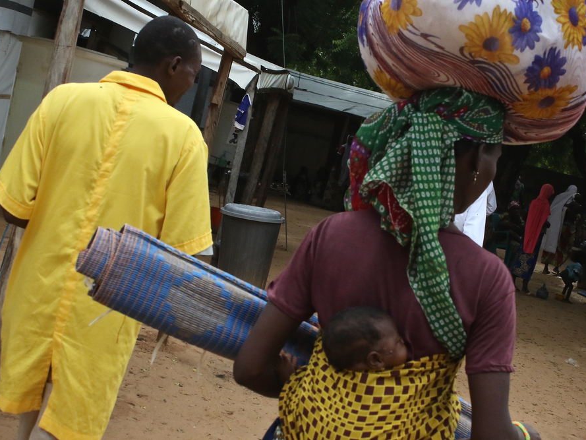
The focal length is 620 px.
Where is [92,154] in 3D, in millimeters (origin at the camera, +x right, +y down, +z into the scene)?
(-666, -217, 2046)

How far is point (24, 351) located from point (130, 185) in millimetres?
667

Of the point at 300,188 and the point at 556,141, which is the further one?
the point at 300,188

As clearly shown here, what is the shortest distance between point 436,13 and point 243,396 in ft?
12.9

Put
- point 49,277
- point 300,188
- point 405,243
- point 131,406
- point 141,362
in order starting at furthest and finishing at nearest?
point 300,188
point 141,362
point 131,406
point 49,277
point 405,243

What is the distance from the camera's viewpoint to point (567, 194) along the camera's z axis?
484 inches

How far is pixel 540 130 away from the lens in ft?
4.81

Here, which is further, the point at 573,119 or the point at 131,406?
the point at 131,406

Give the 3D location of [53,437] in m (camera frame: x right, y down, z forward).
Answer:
(-0.81, 0.73, 2.08)

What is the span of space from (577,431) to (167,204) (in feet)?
15.6

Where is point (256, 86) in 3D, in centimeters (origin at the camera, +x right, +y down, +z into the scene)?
(-57, -205, 946)

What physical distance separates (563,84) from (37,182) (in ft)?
5.30

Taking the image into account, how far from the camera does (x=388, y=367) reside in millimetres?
1260

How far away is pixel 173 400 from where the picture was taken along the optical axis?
4313 mm

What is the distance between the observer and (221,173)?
54.9 feet

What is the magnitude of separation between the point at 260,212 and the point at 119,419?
335 centimetres

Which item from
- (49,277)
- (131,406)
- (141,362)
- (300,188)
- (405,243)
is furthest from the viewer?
(300,188)

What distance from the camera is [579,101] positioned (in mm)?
1399

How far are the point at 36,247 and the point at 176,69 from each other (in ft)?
2.60

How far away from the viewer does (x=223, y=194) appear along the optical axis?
568 inches

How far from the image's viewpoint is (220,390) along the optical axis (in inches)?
185

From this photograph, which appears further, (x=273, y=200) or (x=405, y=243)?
(x=273, y=200)

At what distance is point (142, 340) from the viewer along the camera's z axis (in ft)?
17.1
